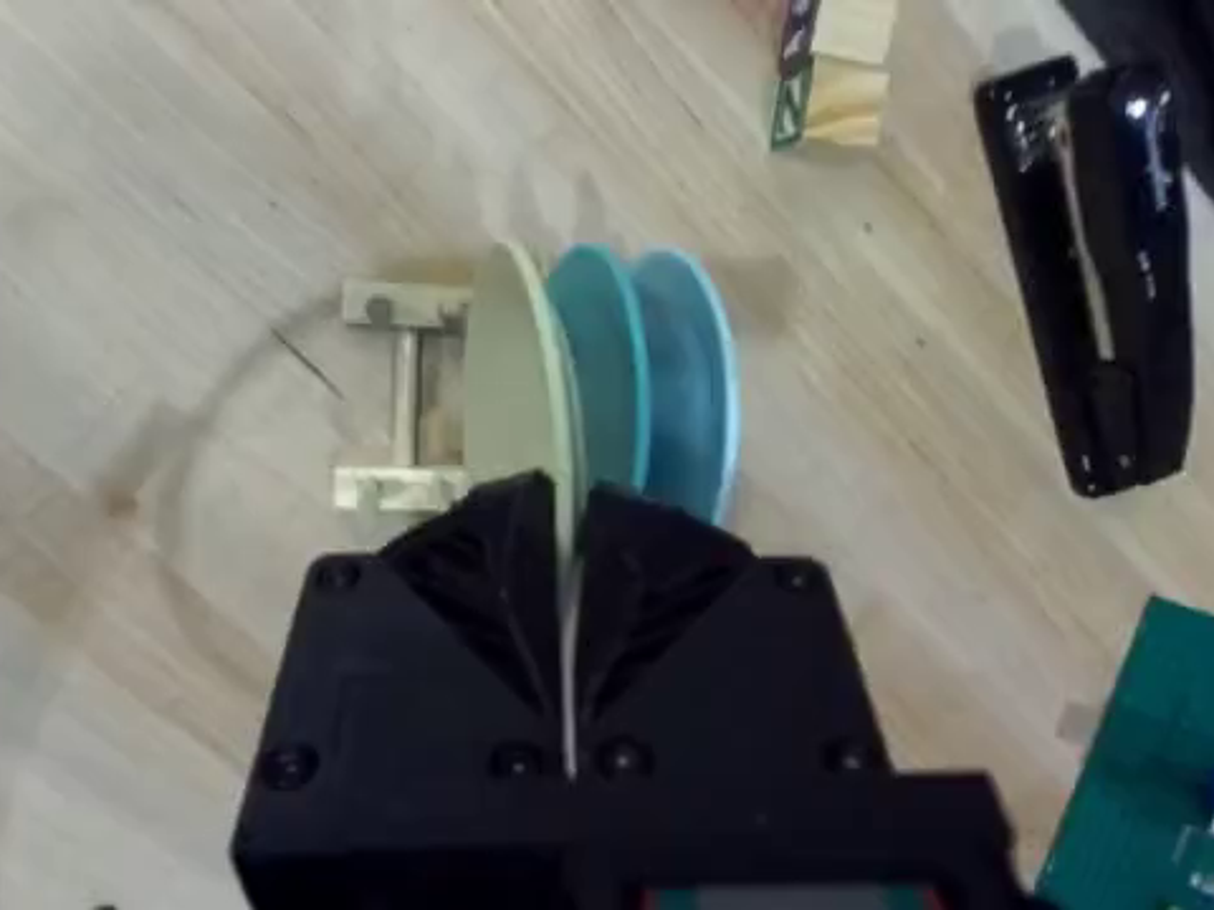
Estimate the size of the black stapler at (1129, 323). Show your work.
True span ≈ 17.1 cm
Opposite edges: (1063, 60), (1167, 474)
Span in pixels = √((1167 − 1063)² + (474 − 60)²) = 427 px
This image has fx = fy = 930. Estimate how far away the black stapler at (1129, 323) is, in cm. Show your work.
Depth = focal length × true span / span in pixels = 930 × 17.1 / 427 = 37.2 cm
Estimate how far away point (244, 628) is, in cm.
35.1
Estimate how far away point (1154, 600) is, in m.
0.423
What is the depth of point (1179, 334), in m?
0.350
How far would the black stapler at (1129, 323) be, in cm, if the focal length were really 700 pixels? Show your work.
Depth = focal length × true span / span in pixels = 700 × 17.1 / 427 = 28.0 cm
